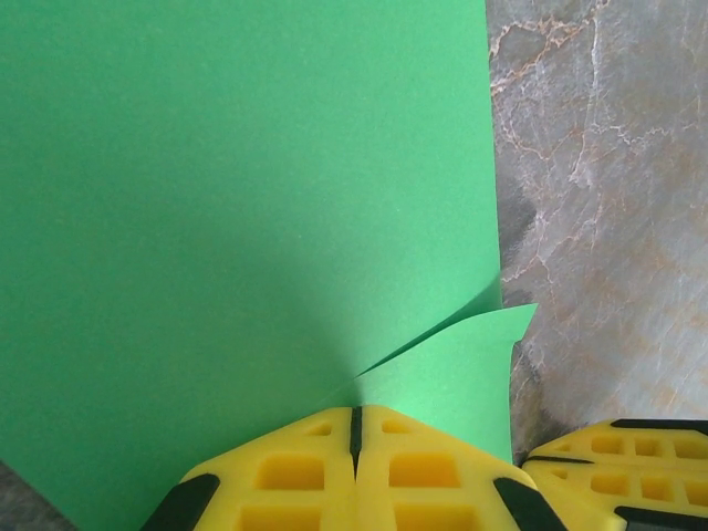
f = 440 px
Query: For this image, determine the depth of the surface at (332,276). Tell me briefly.
Result: 7.5 centimetres from the camera.
Query: What is the distance between the camera and the surface at (259,455)? Answer in a sentence.
Result: It's 6.9 centimetres away.
Query: Which is nearer in depth, the surface at (638,131) or the surface at (471,291)? Tell me briefly.
Result: The surface at (471,291).
Query: distance the surface at (453,313) and the surface at (471,291)
Tell me briefly.
Result: ~0.8 centimetres
Query: What distance is the surface at (453,313) from the camera at? Tell me briefly.
Result: 10.3 centimetres, roughly.
Query: What's the straight distance from the surface at (332,276) over to the surface at (259,455)? Tell me briefly.
Result: Estimated: 3.1 centimetres.
